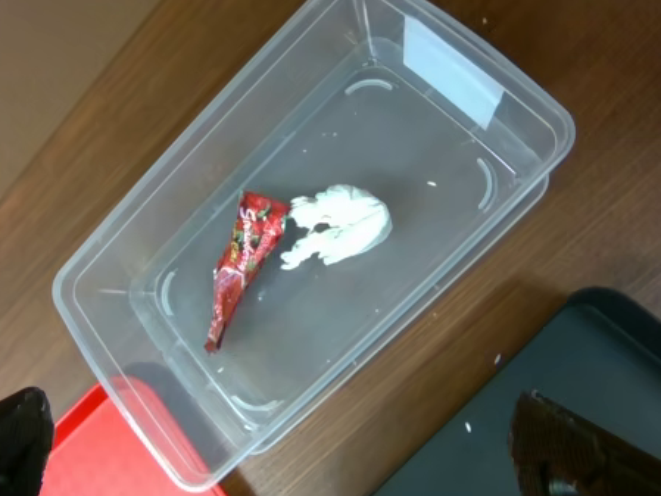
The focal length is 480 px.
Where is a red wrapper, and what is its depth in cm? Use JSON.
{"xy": [262, 211], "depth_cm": 38.6}
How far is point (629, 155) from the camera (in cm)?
33.3
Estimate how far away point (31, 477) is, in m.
0.088
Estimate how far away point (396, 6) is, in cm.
30.6
